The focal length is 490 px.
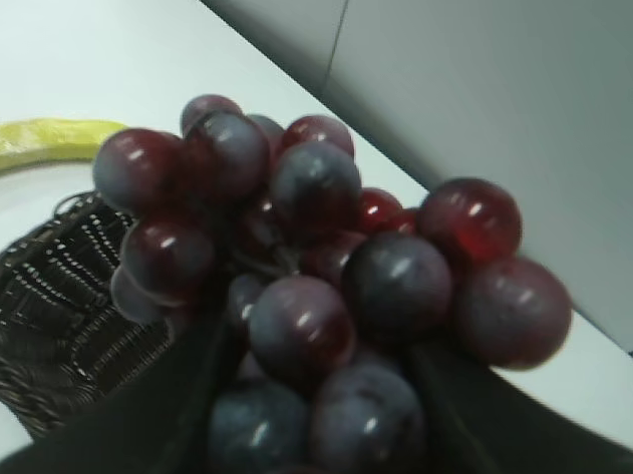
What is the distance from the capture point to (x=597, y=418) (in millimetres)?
354

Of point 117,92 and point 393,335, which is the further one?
point 117,92

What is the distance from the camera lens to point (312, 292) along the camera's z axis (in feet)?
0.290

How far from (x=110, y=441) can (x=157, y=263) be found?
43 mm

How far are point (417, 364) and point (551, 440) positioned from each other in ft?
0.087

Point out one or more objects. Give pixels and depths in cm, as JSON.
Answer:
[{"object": "grape", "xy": [326, 298], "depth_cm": 8.8}, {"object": "black basket", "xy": [56, 327], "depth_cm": 32.6}]

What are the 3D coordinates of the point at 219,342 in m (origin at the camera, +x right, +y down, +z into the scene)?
(-0.018, 0.019, 0.090)

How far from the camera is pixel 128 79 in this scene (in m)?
0.503

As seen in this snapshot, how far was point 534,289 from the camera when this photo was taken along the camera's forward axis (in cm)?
8.8

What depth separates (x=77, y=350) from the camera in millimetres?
332

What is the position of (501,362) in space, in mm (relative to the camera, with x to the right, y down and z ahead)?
(33, 22, 89)

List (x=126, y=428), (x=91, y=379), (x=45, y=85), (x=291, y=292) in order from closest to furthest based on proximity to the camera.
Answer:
(x=126, y=428), (x=291, y=292), (x=91, y=379), (x=45, y=85)

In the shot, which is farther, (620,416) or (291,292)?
(620,416)

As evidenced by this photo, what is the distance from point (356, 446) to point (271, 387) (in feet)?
0.058

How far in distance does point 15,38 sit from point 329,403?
23.28 inches

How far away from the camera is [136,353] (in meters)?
0.332

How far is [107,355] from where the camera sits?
332mm

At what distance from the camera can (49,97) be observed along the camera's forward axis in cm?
48.1
